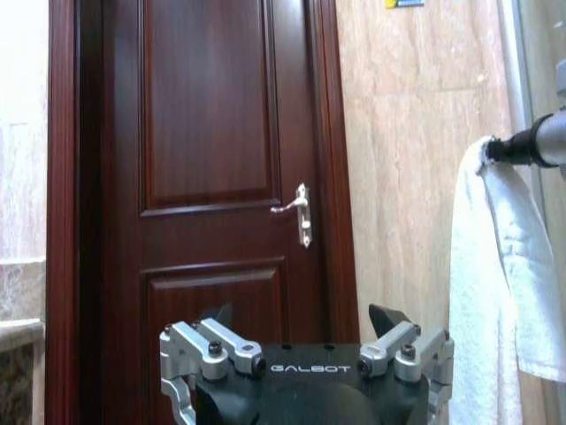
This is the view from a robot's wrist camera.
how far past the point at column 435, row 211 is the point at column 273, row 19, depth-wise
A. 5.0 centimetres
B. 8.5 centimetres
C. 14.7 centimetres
C
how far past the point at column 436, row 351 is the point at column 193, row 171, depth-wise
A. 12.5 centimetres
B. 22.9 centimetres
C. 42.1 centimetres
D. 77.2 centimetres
D
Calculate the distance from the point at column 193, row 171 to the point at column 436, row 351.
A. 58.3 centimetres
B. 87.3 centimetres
B
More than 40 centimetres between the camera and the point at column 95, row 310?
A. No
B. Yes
B
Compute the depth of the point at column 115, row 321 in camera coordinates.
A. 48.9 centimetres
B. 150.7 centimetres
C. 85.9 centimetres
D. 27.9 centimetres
C
